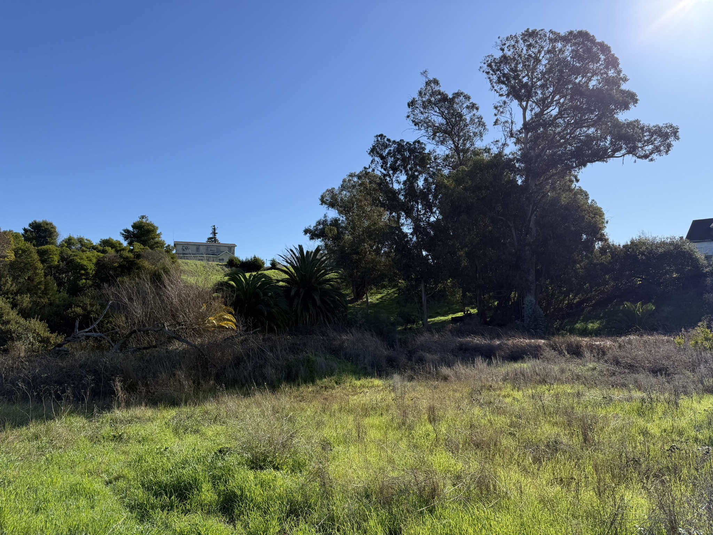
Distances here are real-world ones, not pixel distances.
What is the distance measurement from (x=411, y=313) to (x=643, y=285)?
12000 millimetres

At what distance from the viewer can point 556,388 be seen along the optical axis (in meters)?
7.98

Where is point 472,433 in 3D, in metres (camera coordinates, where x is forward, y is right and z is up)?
(5.09, 1.40, -2.00)

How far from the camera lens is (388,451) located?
457 cm

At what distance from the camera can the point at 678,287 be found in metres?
21.4

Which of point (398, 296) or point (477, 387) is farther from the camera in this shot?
point (398, 296)

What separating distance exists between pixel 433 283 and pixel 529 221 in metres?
5.77

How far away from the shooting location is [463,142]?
25.2m

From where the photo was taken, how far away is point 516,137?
22.2 m

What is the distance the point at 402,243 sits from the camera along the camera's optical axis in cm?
2222

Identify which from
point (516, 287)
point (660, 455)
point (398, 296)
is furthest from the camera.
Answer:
point (398, 296)

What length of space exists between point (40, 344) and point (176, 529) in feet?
41.1

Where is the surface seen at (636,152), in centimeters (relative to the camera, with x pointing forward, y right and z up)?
(1952, 1291, 531)

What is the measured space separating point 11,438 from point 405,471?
4.86 meters

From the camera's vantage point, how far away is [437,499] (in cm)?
337

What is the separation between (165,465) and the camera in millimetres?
4258

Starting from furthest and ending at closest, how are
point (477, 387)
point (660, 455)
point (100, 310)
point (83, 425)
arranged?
1. point (100, 310)
2. point (477, 387)
3. point (83, 425)
4. point (660, 455)

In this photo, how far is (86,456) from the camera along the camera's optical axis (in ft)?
15.4

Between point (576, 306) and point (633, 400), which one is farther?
point (576, 306)

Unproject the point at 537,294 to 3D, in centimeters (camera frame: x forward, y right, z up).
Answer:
(2188, 935, -141)

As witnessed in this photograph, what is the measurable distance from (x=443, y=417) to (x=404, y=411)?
0.59 m

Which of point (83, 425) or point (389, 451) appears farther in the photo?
point (83, 425)

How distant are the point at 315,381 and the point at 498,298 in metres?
15.9
